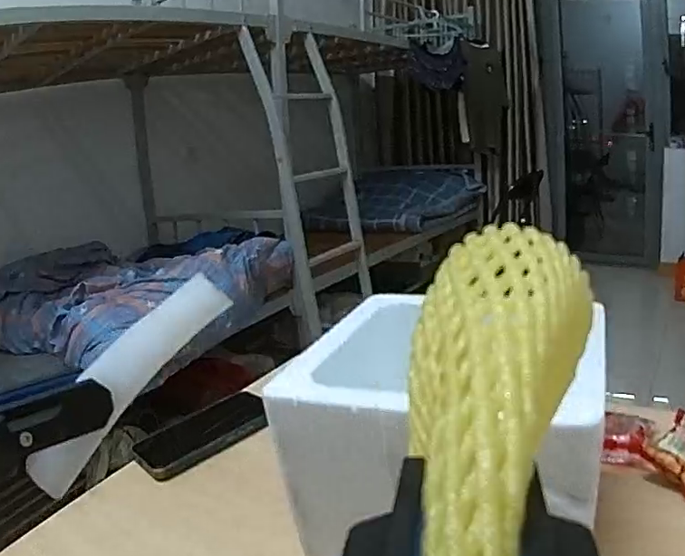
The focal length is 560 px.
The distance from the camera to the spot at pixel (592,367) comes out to 0.27 m.
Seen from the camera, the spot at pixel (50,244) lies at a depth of 2.24 m.
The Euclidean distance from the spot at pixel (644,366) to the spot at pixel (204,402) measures 1.78 m.
